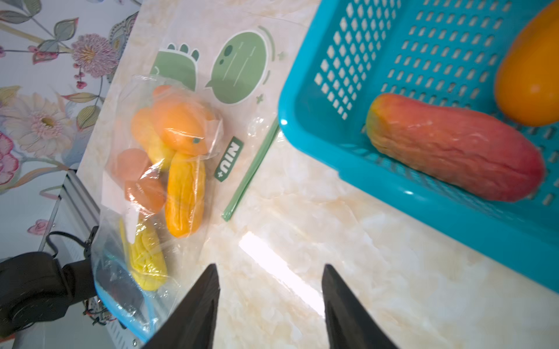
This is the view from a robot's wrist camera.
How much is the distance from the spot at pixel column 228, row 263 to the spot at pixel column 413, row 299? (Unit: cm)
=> 21.6 centimeters
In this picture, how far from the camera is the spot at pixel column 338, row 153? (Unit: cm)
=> 12.7 centimeters
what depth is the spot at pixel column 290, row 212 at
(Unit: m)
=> 0.243 meters
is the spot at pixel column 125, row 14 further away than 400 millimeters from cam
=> yes
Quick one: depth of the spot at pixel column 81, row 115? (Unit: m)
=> 0.493 meters
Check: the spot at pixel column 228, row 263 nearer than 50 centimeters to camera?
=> yes
